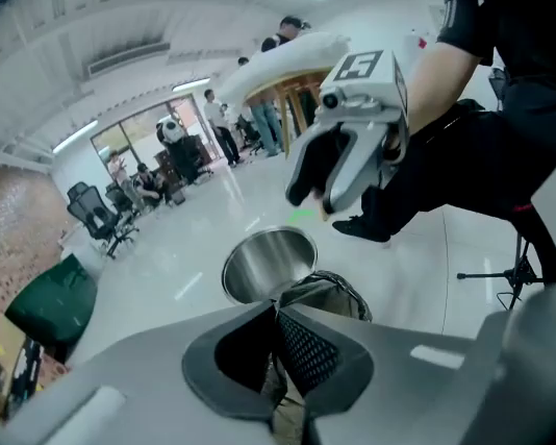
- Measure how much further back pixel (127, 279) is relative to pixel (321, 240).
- 29.8 centimetres
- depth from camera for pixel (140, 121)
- 327.1 centimetres
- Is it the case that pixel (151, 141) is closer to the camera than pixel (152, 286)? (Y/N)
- N
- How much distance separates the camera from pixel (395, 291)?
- 44.8 centimetres
